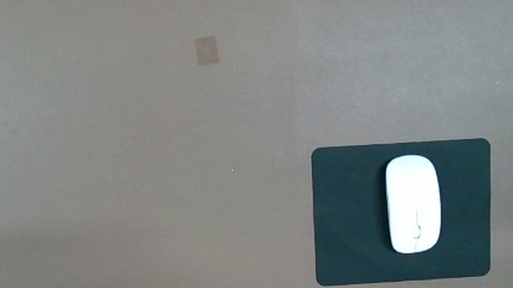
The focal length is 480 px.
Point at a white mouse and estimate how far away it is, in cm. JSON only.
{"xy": [413, 181], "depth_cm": 53.5}
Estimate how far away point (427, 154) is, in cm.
54.8
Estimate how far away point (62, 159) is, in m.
0.546
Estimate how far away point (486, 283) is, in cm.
56.5
